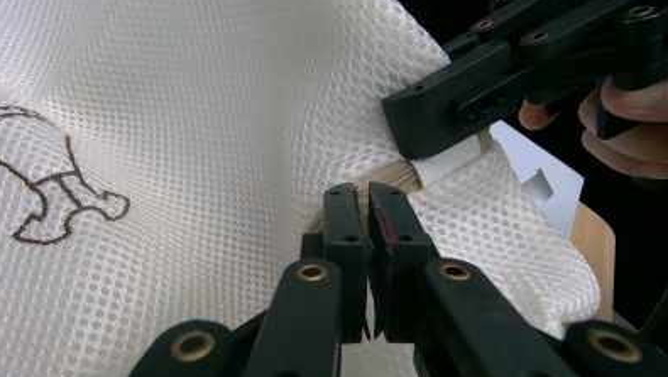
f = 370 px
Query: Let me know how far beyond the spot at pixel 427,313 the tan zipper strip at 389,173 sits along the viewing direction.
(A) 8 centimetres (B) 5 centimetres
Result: (B) 5 centimetres
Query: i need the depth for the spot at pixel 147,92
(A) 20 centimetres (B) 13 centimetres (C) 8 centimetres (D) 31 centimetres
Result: (A) 20 centimetres
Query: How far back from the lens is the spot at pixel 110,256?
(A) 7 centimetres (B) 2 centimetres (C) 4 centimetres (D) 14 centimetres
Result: (D) 14 centimetres
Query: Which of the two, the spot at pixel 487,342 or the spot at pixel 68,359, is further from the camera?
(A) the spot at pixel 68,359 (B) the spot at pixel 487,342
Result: (A) the spot at pixel 68,359
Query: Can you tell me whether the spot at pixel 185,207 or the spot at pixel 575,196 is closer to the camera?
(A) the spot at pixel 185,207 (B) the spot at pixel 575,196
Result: (A) the spot at pixel 185,207
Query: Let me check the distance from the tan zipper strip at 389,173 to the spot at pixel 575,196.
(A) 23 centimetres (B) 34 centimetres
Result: (B) 34 centimetres
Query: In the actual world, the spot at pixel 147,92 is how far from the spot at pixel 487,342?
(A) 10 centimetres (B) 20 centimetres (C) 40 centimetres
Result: (B) 20 centimetres
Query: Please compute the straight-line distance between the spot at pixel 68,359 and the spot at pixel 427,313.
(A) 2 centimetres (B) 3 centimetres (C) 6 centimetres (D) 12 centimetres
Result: (D) 12 centimetres
